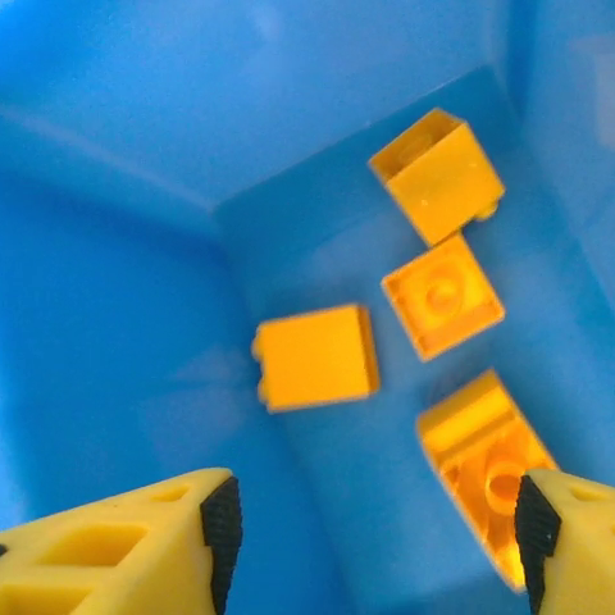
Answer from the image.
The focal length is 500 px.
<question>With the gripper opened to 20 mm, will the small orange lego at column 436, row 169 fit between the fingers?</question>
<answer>No.</answer>
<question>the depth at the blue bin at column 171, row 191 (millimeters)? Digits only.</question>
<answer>186</answer>
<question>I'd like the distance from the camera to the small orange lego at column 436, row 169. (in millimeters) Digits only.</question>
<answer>164</answer>
